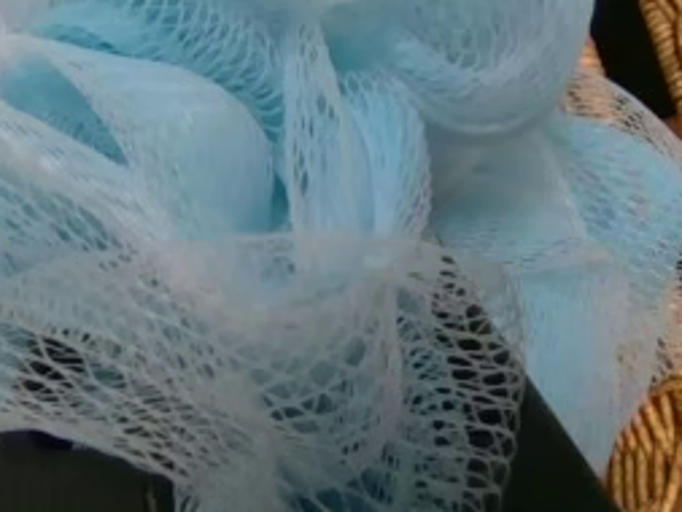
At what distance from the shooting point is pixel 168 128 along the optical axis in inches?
3.06

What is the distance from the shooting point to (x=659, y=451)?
23.1 cm

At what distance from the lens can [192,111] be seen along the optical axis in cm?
7.9

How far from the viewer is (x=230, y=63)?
0.085 metres

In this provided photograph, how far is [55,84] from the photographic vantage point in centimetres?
7.8

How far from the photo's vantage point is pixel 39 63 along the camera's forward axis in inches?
3.07

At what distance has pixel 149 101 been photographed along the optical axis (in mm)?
78
